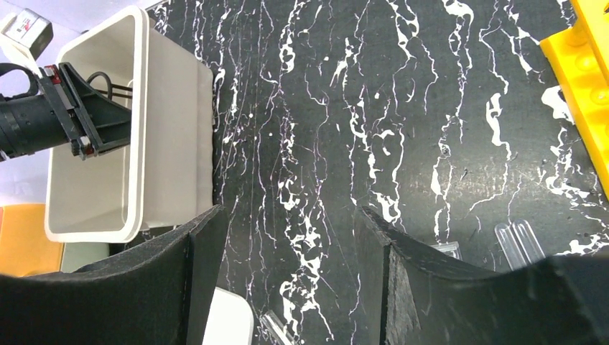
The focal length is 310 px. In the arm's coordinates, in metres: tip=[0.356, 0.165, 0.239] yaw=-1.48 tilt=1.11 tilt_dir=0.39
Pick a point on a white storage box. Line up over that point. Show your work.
White storage box: at (138, 188)
Spot straight below the gripper: (402, 218)
Offset right in the picture ≈ -0.249 m
Offset up in the picture ≈ 0.036 m
Picture right, in the arm's axes = (cos(yaw), sin(yaw)) = (cos(-1.48), sin(-1.48)) = (0.091, -0.996)
Picture up, in the arm's axes = (-sin(yaw), cos(yaw)) = (0.996, 0.091)
Move = offset right × picture right + offset up × picture up = -0.249 × (0.091, -0.996) + 0.036 × (0.996, 0.091) = (0.013, 0.251) m
Target = tip + move = (0.356, 0.165) + (0.013, 0.251) = (0.369, 0.416) m
Length of the move = √(0.013² + 0.251²) = 0.251 m
Already lined up (within 0.02 m)? 0.251 ≥ 0.02, so no
